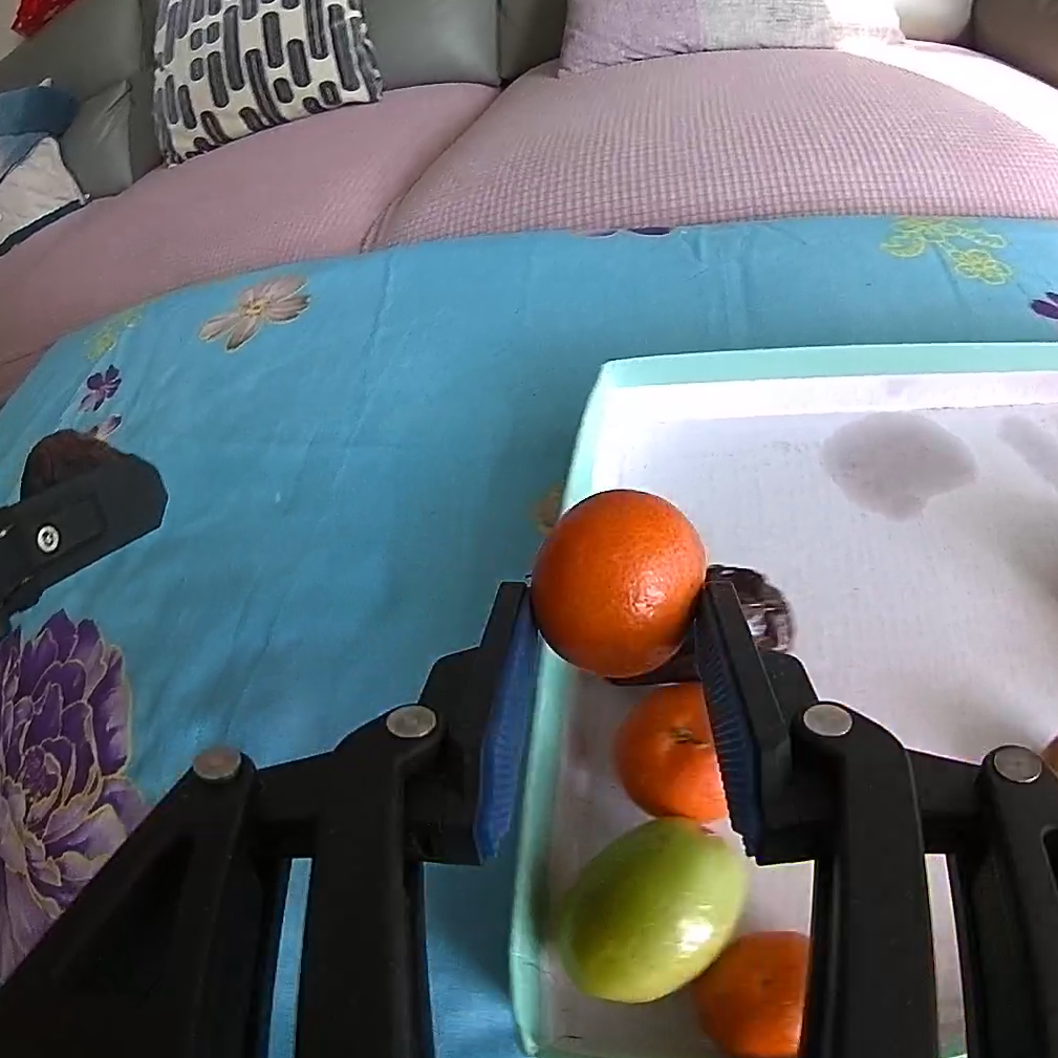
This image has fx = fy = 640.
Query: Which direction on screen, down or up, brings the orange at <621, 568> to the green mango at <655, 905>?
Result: down
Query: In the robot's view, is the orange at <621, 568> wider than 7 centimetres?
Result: no
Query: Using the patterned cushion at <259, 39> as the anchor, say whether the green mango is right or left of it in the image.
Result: right
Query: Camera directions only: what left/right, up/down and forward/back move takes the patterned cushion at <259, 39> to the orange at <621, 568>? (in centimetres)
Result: right: 49.0 centimetres; down: 57.5 centimetres; back: 56.3 centimetres
